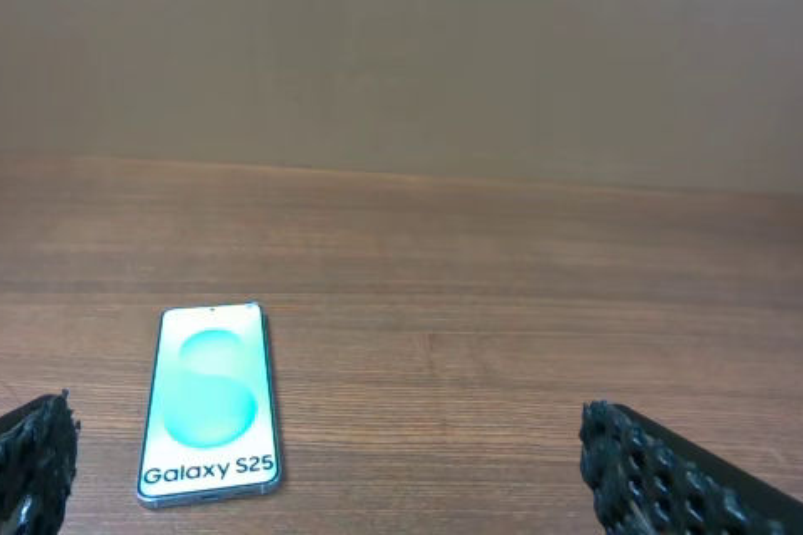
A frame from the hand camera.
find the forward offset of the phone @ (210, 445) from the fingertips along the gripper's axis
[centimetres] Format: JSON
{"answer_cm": 13.4}
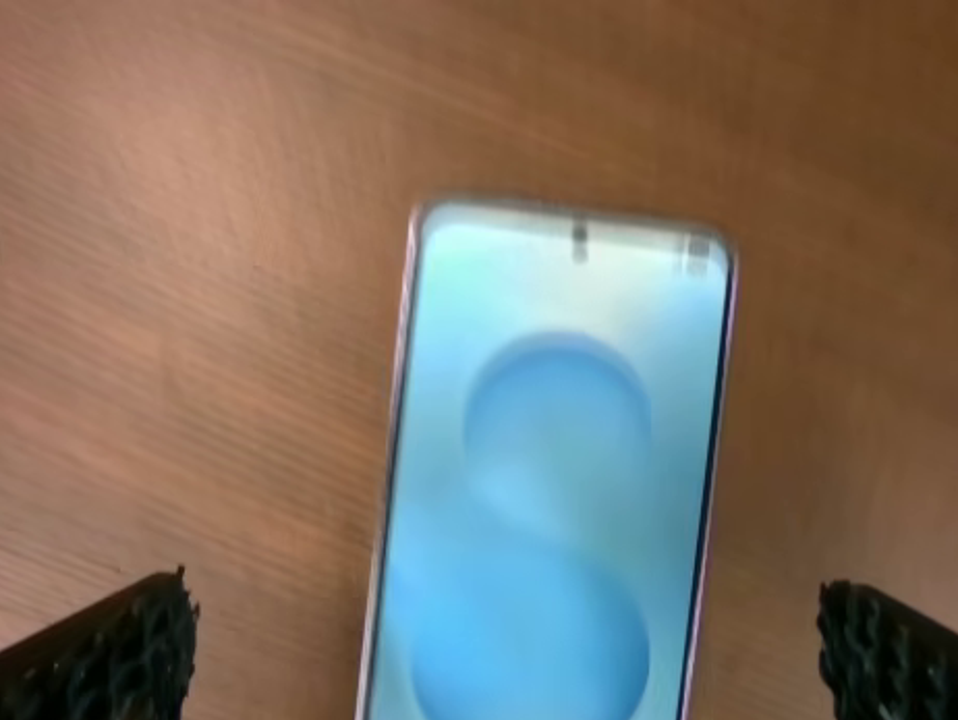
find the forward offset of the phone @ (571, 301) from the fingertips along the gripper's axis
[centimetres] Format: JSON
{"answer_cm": 6.7}
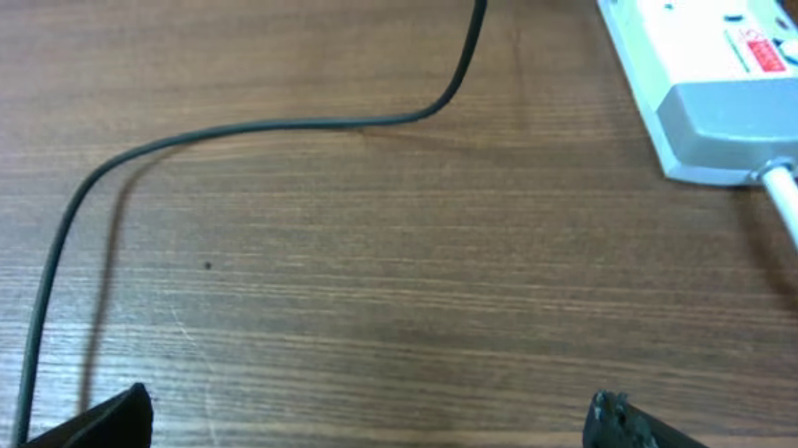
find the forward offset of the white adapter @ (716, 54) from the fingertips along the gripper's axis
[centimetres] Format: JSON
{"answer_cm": 12.0}
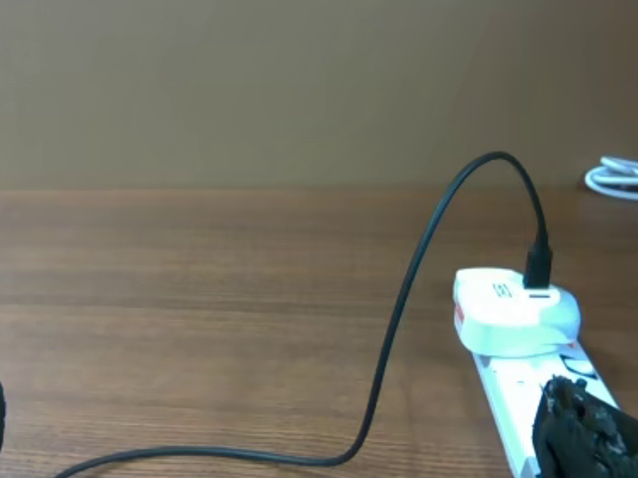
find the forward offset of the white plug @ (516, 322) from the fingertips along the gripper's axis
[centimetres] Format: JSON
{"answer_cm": 19.0}
